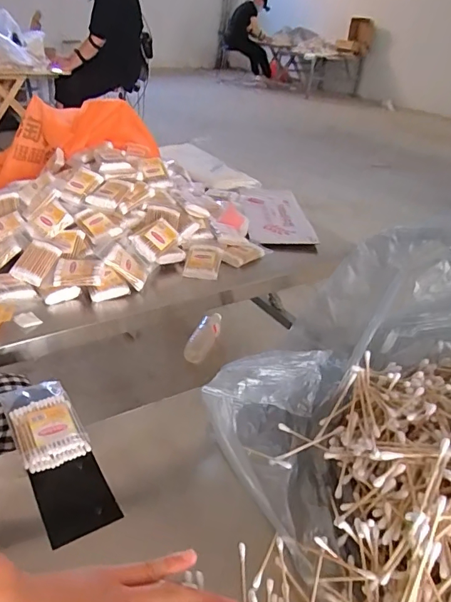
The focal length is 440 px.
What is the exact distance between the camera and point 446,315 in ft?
1.50

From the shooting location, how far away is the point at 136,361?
126.7 cm

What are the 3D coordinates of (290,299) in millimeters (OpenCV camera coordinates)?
(148, -2, 1081)

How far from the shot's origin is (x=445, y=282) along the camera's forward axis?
0.48 m

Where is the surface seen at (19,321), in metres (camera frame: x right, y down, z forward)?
(-0.285, 0.028, 0.582)

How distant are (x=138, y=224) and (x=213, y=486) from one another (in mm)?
515

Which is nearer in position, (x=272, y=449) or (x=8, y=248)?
(x=272, y=449)

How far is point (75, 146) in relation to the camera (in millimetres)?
931

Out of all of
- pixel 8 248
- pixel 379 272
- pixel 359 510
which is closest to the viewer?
pixel 359 510

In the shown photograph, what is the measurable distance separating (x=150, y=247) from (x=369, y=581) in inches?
21.88

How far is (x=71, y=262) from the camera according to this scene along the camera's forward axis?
2.189ft

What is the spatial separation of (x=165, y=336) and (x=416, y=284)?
102.9cm

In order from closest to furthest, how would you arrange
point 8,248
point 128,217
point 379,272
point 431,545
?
1. point 431,545
2. point 379,272
3. point 8,248
4. point 128,217

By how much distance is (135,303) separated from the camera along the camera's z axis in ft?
2.28

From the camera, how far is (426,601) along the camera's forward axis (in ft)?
0.93

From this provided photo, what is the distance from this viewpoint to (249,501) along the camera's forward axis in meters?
0.38

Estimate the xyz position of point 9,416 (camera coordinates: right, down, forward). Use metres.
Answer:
(-0.215, 0.114, 0.411)

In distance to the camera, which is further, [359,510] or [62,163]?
[62,163]

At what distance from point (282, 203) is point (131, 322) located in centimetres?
56.3

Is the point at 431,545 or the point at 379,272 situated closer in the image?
the point at 431,545

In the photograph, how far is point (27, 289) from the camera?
0.64 m

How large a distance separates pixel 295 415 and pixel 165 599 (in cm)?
20.0

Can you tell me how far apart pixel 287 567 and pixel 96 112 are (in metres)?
0.89
